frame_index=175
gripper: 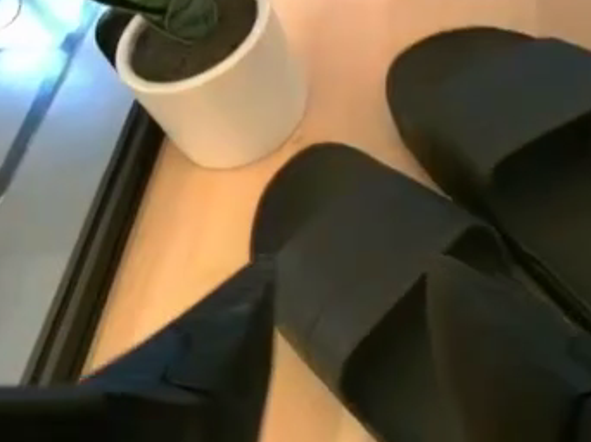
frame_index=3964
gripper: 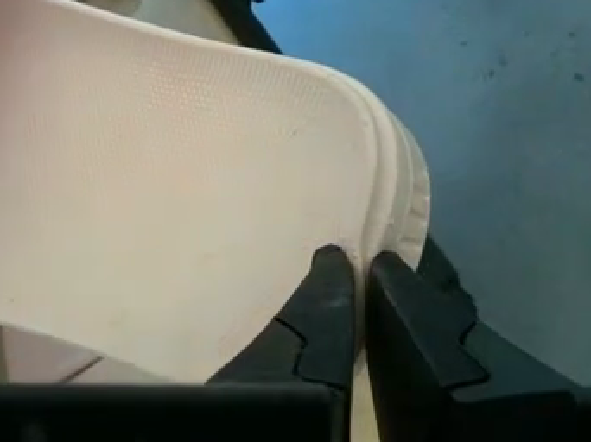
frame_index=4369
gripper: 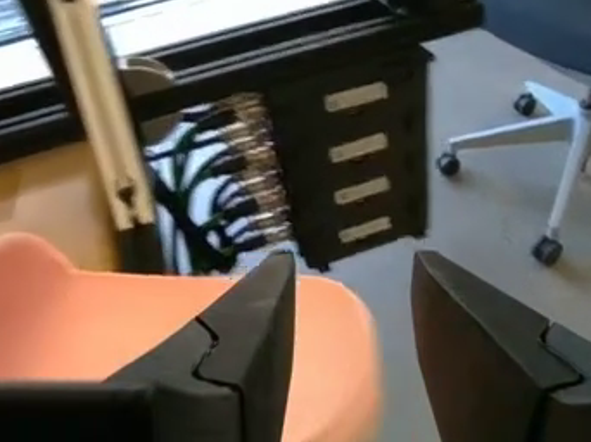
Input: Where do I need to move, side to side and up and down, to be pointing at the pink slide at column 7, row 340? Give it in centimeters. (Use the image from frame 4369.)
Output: Left: 11.4 cm, down: 6.2 cm.
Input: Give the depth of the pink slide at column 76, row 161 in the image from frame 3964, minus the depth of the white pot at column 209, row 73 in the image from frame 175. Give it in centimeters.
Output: -12.4 cm.
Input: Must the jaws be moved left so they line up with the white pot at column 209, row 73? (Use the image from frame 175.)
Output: Yes.
